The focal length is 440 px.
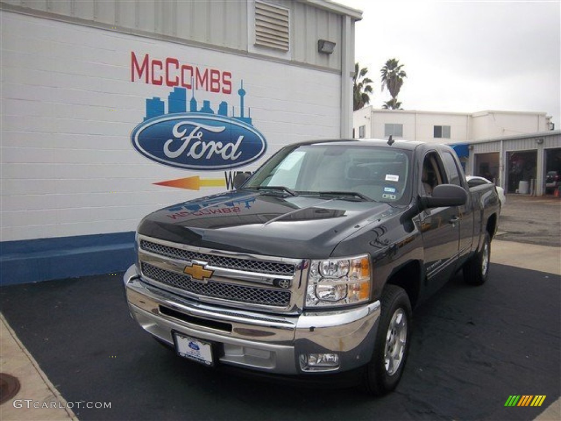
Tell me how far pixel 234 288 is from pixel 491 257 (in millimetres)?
6745

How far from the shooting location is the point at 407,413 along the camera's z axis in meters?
2.91

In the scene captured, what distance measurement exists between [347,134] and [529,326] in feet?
19.1

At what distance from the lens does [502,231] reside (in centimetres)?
1168

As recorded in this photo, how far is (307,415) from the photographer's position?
112 inches

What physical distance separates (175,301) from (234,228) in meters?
0.63

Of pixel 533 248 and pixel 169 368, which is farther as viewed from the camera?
pixel 533 248

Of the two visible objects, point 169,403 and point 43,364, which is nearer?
point 169,403

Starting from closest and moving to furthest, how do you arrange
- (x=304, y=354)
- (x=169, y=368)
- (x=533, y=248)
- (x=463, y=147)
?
(x=304, y=354)
(x=169, y=368)
(x=533, y=248)
(x=463, y=147)

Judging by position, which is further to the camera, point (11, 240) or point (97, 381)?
point (11, 240)

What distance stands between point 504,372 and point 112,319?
369 cm

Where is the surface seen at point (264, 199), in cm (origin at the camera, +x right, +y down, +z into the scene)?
(-13, -9, 362)

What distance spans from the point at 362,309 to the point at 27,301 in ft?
13.8

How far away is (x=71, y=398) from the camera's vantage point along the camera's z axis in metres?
3.06

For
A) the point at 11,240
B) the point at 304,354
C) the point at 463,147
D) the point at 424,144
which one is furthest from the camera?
the point at 463,147

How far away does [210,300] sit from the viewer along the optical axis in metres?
2.75

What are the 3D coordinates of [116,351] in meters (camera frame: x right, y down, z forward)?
(-1.42, 1.22, 3.80)

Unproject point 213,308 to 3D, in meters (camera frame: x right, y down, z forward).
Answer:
(-0.42, 0.60, 2.71)

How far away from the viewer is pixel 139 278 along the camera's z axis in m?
3.34

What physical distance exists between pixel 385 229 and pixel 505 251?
669 centimetres

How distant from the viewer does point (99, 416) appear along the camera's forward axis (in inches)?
112

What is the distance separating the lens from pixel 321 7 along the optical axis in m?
8.50

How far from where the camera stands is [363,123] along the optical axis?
1410 inches
